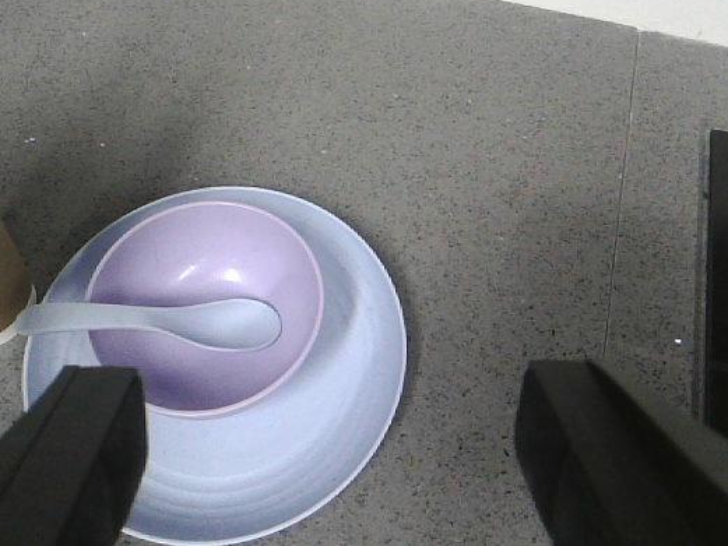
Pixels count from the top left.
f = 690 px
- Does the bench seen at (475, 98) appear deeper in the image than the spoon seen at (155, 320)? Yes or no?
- yes
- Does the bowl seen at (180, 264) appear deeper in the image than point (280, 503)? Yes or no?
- yes
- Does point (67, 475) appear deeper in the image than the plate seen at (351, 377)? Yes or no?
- no
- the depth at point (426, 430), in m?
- 0.412 m
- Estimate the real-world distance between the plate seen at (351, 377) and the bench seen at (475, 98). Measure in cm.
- 25.8 cm
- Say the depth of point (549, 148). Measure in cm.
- 52.5 cm
